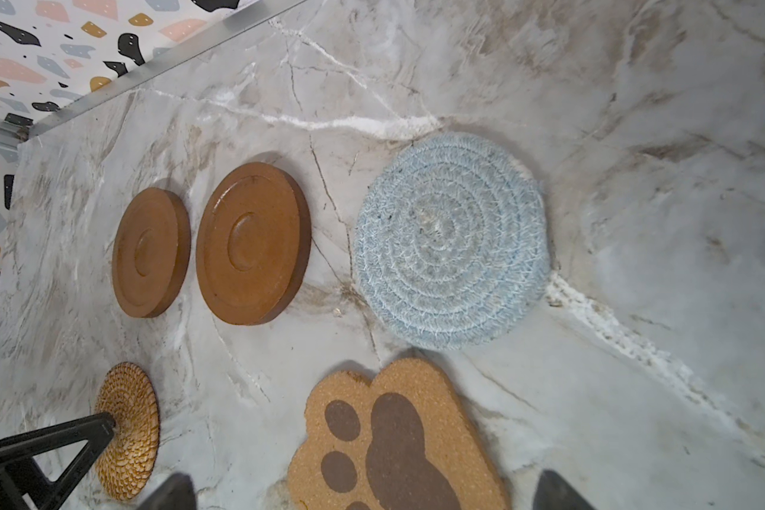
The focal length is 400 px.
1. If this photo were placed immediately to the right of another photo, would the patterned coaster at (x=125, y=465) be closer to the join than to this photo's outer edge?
yes
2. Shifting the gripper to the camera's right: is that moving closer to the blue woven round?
yes
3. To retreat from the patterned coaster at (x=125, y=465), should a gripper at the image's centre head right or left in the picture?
right
